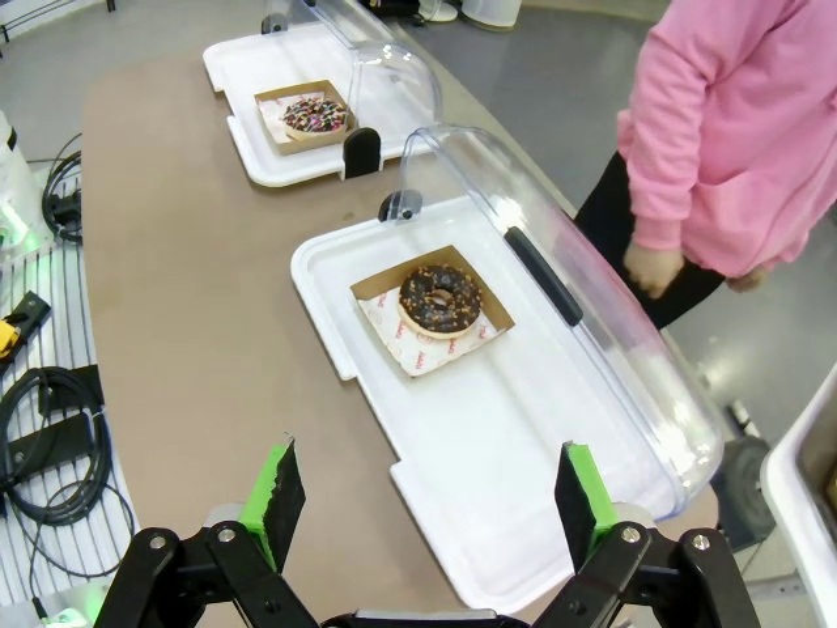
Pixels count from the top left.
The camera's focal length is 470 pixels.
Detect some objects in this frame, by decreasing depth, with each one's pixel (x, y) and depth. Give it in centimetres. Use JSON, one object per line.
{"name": "white plastic tray", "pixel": [242, 68], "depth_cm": 74.1}
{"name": "coiled black cable", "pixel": [62, 166], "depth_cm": 71.0}
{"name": "cardboard donut box", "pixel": [272, 123], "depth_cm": 66.2}
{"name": "chocolate frosted donut", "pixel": [315, 115], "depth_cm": 64.2}
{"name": "clear plastic dome lid", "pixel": [391, 88], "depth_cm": 56.2}
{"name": "chocolate frosted donut", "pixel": [441, 301], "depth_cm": 52.5}
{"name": "cardboard donut box", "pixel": [419, 355], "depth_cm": 51.0}
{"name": "coiled black cable", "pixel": [79, 504], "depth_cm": 47.9}
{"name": "white plastic tray", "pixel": [478, 440], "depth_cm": 47.7}
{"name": "clear plastic dome lid", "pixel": [442, 165], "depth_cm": 41.8}

